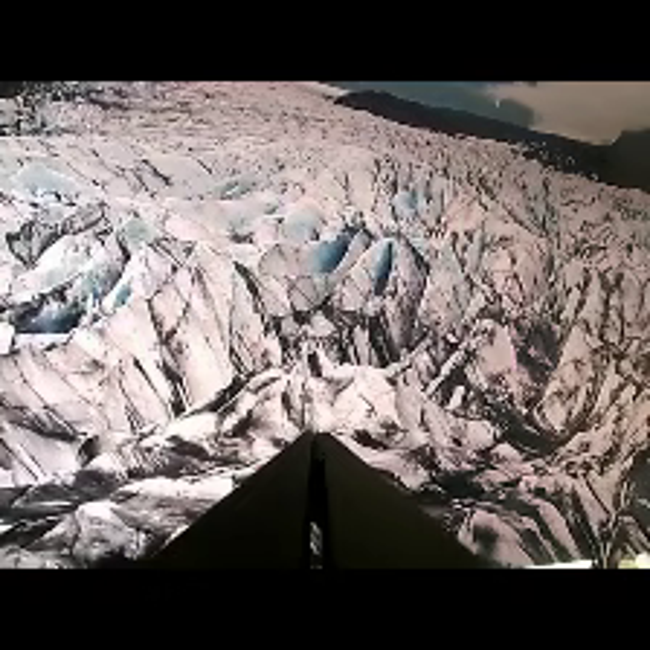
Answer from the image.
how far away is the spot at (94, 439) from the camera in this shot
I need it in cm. 45.4 centimetres
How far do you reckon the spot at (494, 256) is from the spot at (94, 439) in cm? 39.7 centimetres
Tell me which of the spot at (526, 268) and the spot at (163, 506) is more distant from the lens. the spot at (526, 268)
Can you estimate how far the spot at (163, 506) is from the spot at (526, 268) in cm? 40.6 centimetres
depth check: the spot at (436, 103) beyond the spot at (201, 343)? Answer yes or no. yes
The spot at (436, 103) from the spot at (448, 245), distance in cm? 14.4 centimetres
